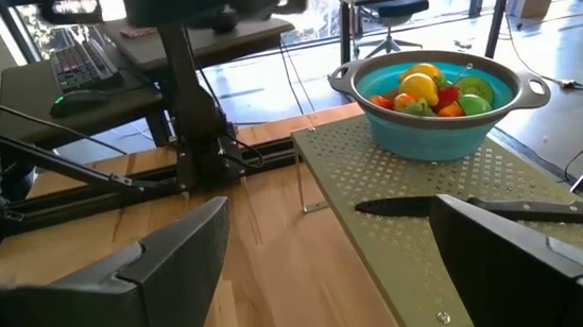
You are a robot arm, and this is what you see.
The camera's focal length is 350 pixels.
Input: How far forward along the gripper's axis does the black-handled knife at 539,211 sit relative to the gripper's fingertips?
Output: 18.3 centimeters forward.
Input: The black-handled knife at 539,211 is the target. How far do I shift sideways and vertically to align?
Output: 21.0 centimeters right and 11.3 centimeters down should do it.
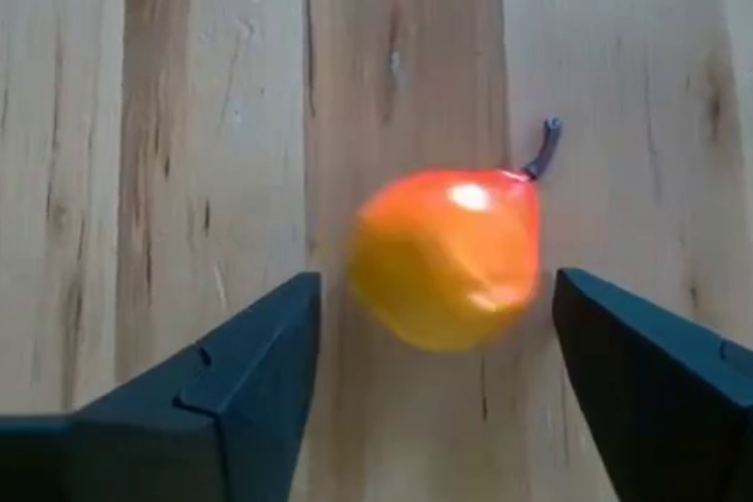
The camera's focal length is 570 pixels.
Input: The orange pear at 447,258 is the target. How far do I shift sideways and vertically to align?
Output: 0.2 centimeters left and 1.3 centimeters up should do it.
